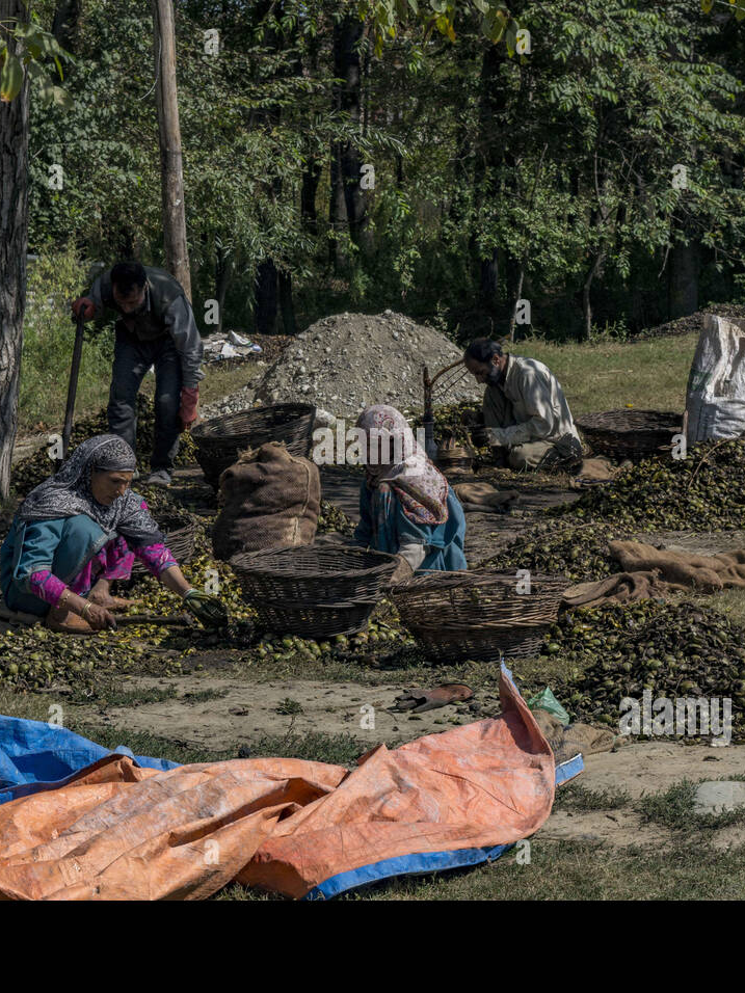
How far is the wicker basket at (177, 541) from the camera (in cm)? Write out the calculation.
Endpoints: (180, 513), (180, 564)
Physical span ≈ 31.8 cm
Span in pixels = 564 − 513 = 51 px
Focal length ≈ 1390 px
Distance from the camera = focal length × physical span / span in pixels = 1390 × 31.8 / 51 = 866.7 cm
